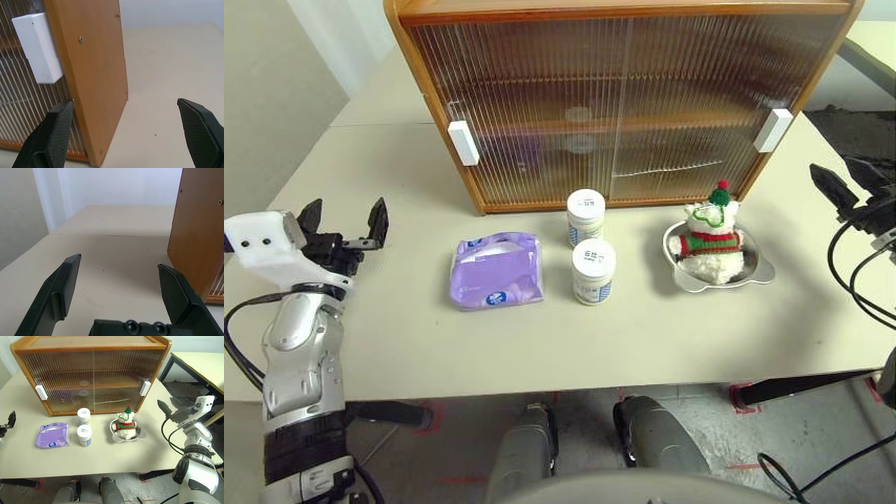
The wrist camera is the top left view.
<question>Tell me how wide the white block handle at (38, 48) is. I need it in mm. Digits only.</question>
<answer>25</answer>
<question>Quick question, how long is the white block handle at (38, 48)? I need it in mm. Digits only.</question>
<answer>53</answer>
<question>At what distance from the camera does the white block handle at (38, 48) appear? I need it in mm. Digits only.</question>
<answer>137</answer>
